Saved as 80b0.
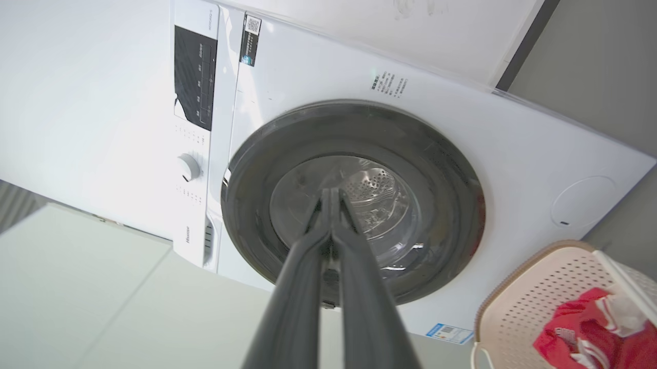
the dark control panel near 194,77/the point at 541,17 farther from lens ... The point at 541,17
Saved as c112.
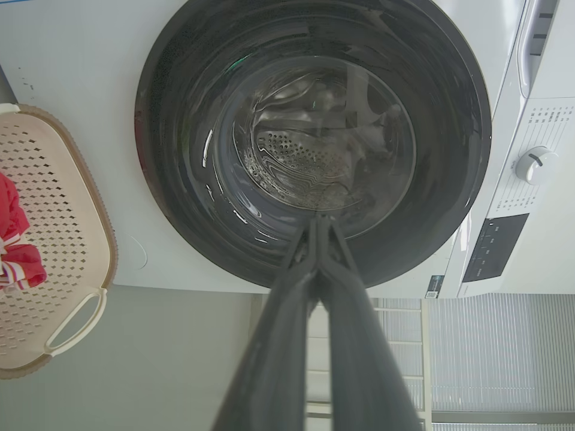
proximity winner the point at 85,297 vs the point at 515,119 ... The point at 515,119
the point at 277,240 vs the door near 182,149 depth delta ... 9 centimetres
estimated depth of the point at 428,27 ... 31 centimetres
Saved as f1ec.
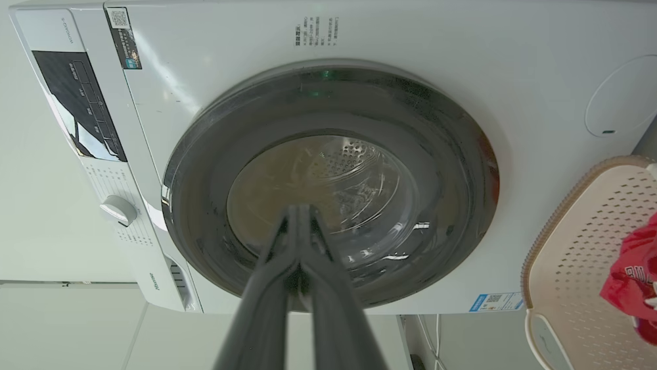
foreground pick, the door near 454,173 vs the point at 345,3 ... The point at 345,3
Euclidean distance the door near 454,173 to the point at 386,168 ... 11 centimetres
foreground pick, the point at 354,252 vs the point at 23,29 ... The point at 23,29
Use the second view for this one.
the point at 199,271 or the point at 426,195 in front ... The point at 426,195
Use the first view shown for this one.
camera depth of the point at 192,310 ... 119 centimetres
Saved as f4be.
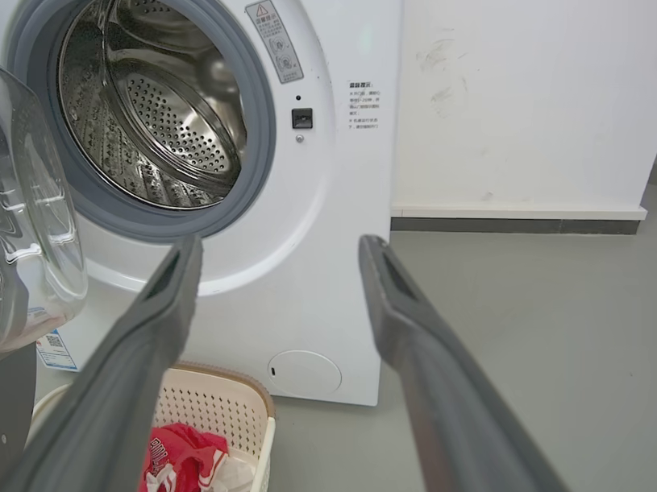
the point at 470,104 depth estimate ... 97 centimetres
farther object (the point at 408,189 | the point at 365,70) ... The point at 408,189
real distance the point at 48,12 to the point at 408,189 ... 88 centimetres
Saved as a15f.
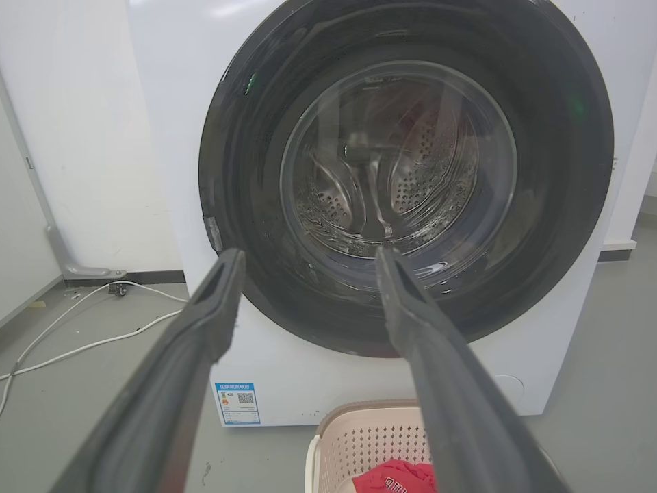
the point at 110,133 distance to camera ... 94 centimetres
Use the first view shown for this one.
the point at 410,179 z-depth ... 44 centimetres
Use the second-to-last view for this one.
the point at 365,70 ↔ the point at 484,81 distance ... 68 centimetres
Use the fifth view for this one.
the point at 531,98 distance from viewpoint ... 37 centimetres
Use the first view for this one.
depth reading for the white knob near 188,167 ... 50 centimetres
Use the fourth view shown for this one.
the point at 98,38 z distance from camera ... 71 centimetres
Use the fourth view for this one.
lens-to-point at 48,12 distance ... 38 centimetres
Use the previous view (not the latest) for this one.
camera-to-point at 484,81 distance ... 94 centimetres
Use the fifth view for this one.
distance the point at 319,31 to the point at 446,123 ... 20 centimetres
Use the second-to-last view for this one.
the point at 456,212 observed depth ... 111 centimetres
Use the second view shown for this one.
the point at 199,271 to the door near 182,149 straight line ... 28 centimetres
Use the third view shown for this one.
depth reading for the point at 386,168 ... 53 centimetres
